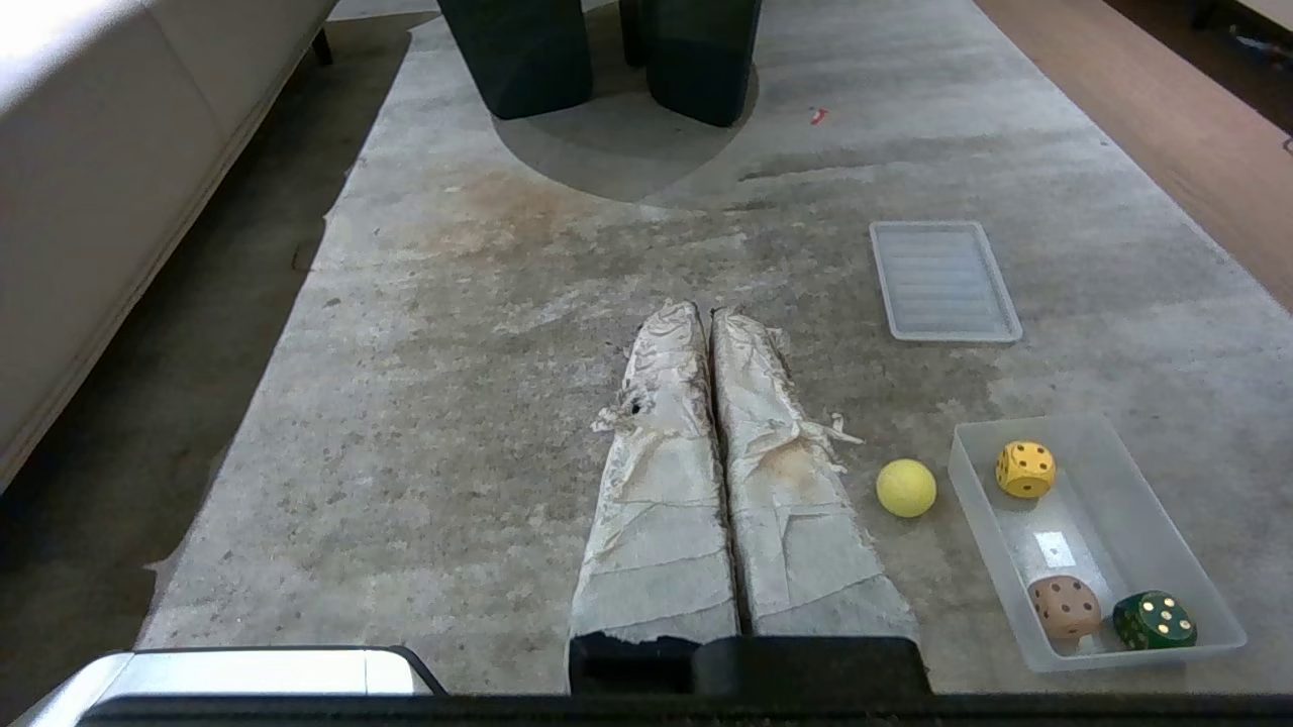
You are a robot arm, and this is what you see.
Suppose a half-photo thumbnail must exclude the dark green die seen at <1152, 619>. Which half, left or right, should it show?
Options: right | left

left

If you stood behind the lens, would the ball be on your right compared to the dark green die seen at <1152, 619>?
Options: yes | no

no

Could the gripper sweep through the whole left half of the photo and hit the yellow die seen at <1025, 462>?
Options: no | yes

no

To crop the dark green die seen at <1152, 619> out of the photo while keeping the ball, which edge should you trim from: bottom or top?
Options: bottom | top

bottom

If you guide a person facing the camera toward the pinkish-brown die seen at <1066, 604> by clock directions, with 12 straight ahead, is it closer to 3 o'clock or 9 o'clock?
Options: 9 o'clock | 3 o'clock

9 o'clock

